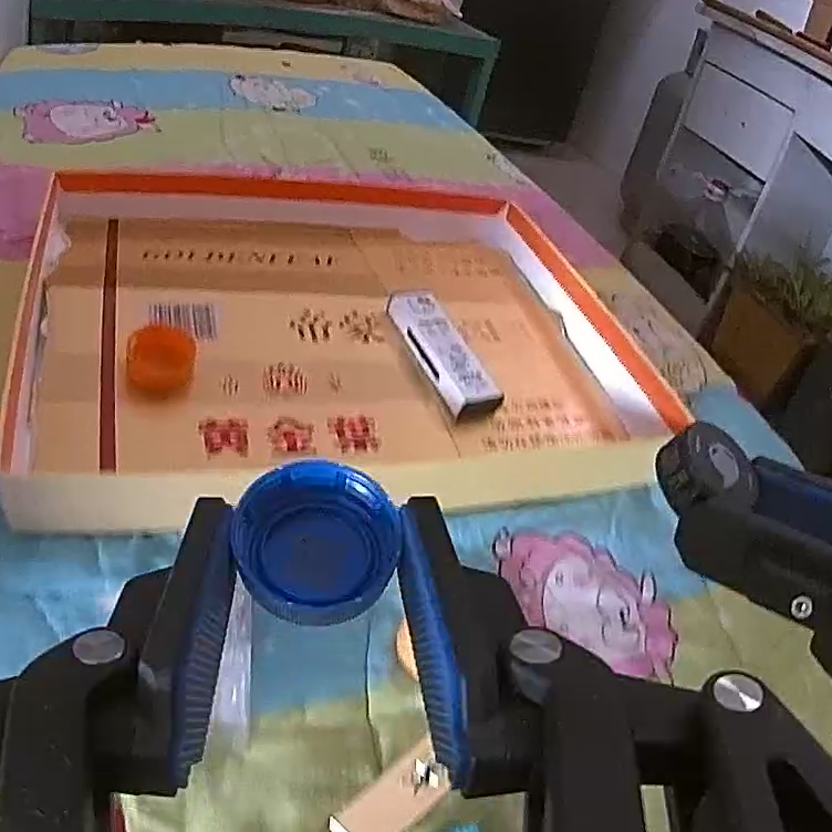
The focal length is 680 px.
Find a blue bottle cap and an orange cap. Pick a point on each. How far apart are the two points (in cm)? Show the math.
Blue bottle cap: pixel (314, 543), depth ≈ 12.3 cm
Orange cap: pixel (159, 361), depth ≈ 28.3 cm
Difference across the image ≈ 7.3 cm
Depth difference = 28.3 - 12.3 = 16.0 cm
Distance = √(difference across the image² + depth difference²) = √(7.3² + 16.0²) = 17.6 cm
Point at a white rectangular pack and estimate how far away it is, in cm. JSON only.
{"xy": [445, 366], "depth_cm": 31.7}
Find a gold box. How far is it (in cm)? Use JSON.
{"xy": [395, 809], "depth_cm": 15.4}
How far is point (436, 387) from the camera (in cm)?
31.8
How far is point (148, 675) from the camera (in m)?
0.075
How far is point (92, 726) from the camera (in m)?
0.066
